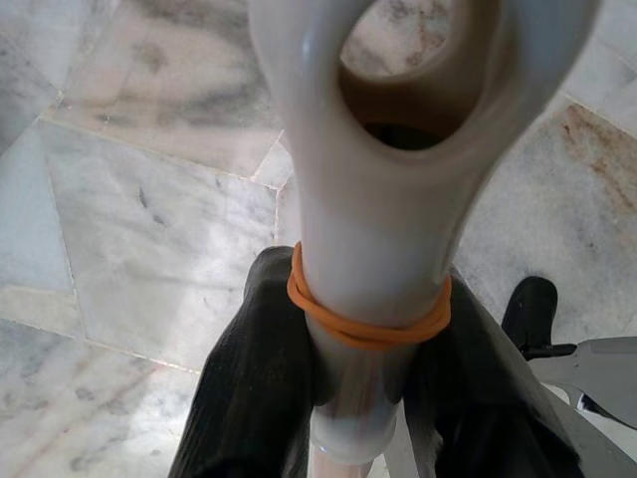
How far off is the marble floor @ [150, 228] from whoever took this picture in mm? 657 millimetres
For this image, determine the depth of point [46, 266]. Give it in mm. 662 millimetres
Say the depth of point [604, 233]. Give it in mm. 644 millimetres
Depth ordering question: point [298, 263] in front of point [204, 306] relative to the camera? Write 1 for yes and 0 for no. 1
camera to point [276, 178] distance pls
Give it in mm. 646 millimetres
